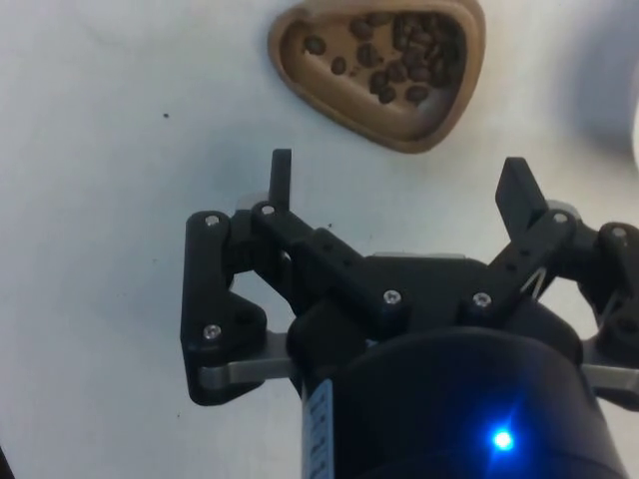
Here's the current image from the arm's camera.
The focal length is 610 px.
Seen from the camera, the brown wooden cup at (379, 71) lies at a depth of 0.29 metres.
From the viewpoint of this photo, the spot at pixel (471, 47) is 0.26 metres away.
In camera coordinates, the spot at pixel (56, 387) has a depth of 0.46 metres.
Out of the spot at pixel (502, 69) and the spot at pixel (62, 227), closest to the camera is the spot at pixel (502, 69).
